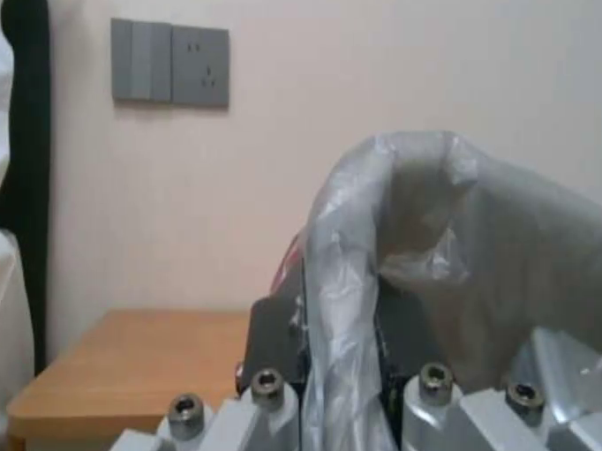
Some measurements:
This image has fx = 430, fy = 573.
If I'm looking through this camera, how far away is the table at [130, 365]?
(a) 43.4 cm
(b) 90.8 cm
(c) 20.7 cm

a

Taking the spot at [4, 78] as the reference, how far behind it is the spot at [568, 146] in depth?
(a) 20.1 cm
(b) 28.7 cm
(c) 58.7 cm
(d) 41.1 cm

a

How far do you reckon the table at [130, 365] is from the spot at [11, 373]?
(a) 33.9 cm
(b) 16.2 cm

b

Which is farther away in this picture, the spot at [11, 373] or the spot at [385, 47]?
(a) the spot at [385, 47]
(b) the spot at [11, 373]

a

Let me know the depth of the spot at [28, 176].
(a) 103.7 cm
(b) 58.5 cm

b

